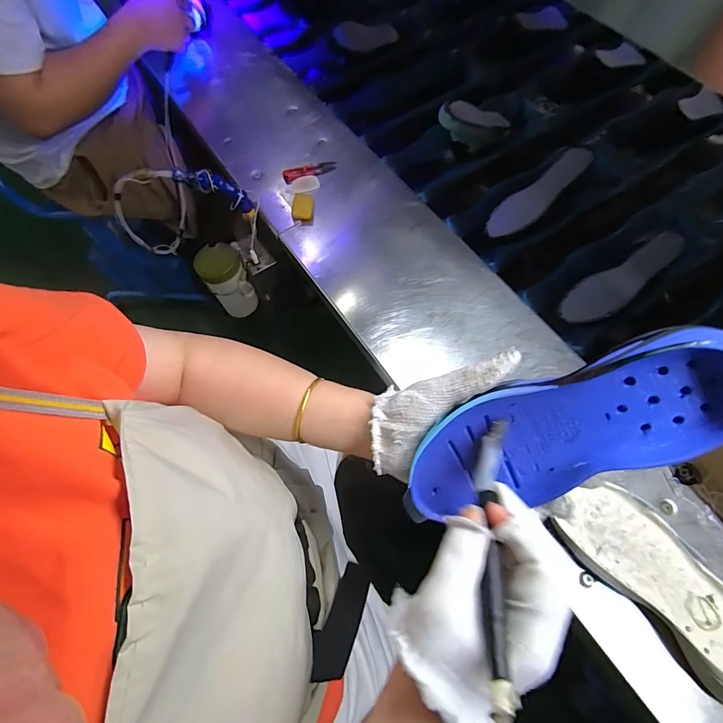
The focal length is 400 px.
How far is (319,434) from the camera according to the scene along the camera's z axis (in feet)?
1.14

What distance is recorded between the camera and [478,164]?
78.2 cm

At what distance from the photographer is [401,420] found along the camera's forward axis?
31.0cm

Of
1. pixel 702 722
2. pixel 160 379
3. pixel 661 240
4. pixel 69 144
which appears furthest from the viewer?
pixel 69 144

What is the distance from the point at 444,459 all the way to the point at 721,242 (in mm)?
734

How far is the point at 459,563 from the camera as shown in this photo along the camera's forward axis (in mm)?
228

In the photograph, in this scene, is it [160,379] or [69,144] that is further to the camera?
[69,144]

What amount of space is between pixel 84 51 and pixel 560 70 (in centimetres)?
93.1

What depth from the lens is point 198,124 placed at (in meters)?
0.82

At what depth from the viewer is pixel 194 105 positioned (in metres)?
0.86

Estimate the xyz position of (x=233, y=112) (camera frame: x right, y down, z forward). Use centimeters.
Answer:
(-25.8, -50.4, 80.5)

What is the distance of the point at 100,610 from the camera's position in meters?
0.16

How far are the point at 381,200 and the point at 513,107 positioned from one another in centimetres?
44.6

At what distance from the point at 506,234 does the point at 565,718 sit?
1.09 m

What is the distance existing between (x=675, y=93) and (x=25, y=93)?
1.19 m

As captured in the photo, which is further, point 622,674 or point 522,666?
point 622,674

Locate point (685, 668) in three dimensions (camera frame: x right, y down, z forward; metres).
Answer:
(0.335, 0.317, 0.411)

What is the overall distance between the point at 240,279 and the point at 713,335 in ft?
2.16

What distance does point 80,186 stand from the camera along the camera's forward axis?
89.2cm

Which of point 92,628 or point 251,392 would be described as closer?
point 92,628

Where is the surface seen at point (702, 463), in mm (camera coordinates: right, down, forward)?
(397, 119, 464)

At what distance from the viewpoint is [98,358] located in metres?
0.23

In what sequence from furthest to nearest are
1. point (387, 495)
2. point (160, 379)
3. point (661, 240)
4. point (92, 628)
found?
point (387, 495) > point (661, 240) > point (160, 379) > point (92, 628)
